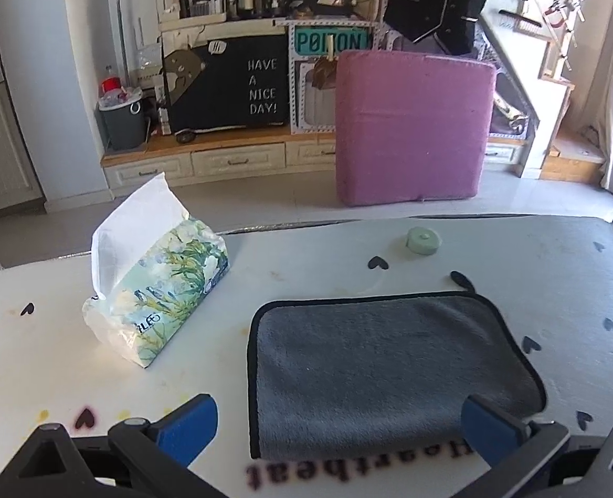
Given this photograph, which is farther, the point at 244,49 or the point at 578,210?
the point at 578,210

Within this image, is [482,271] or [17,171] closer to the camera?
[482,271]

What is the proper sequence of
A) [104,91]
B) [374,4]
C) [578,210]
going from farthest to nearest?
[578,210] > [104,91] > [374,4]

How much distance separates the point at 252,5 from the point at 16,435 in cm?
183.7

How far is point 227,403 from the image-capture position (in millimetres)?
365

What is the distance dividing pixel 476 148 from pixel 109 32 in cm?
207.7

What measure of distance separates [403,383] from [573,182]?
261.9 cm

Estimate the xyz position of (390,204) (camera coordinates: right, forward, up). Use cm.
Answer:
(41.2, 190.3, 22.6)

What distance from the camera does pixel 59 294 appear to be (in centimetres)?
47.9

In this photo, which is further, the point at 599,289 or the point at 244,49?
the point at 244,49

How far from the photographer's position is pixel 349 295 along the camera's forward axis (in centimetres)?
47.3

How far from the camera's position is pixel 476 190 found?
194.0 centimetres

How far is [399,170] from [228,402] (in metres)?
1.602

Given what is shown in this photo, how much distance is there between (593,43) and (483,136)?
4.881 feet

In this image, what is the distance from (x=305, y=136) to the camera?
1938mm

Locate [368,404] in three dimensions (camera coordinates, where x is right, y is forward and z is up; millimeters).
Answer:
(59, 349, -148)

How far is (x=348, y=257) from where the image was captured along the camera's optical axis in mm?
521

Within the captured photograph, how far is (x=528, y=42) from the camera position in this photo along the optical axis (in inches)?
63.56

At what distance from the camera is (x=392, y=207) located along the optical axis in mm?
1894

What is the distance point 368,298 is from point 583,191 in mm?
2512

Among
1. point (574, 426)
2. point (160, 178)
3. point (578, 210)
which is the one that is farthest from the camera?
point (578, 210)

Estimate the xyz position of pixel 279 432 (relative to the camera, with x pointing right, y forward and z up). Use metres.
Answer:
(-0.025, 0.313, -0.157)

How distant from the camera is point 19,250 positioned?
5.678 feet
